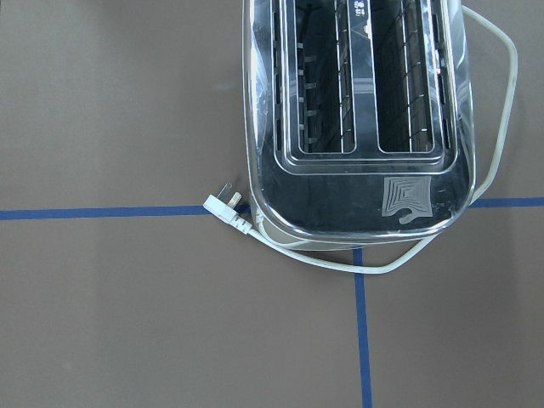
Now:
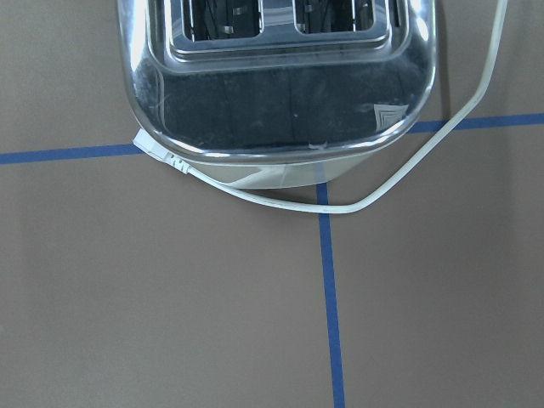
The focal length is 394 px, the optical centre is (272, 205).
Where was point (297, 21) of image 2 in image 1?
[380, 142]
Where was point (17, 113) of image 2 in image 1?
[102, 174]
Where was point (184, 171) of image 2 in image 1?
[245, 232]
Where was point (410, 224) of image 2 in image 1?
[431, 285]
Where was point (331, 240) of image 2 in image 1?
[365, 296]
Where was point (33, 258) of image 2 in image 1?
[106, 301]
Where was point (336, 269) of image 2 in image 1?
[368, 322]
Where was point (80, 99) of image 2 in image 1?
[157, 165]
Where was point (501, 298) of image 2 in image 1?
[507, 352]
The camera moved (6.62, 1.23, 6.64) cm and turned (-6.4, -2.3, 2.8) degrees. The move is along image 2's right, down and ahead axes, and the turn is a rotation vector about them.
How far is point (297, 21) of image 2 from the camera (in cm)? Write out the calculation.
In image 1: (380, 142)
Lens distortion: small
With the camera's turn undone = (380, 142) rotated by (6.4, 2.3, -2.8) degrees = (396, 89)
Disparity in x = 396 - 297 = 99 px
Pixels from centre = 396 - 272 = 124 px
Depth = (focal length * move right - pixels from centre * move ahead) / disparity = (394 * 6.62 - 124 * 6.64) / 99 = (2608.28 - 823.36) / 99 = 1784.92 / 99 = 18.0 cm
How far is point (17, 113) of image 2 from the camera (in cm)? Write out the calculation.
In image 1: (102, 174)
Lens distortion: small
With the camera's turn undone = (102, 174) rotated by (6.4, 2.3, -2.8) degrees = (116, 138)
Disparity in x = 116 - 17 = 99 px
Pixels from centre = 116 - 272 = -156 px
Depth = (focal length * move right - pixels from centre * move ahead) / disparity = (394 * 6.62 - (-156) * 6.64) / 99 = (2608.28 - (-1035.84)) / 99 = 3644.12 / 99 = 36.8 cm
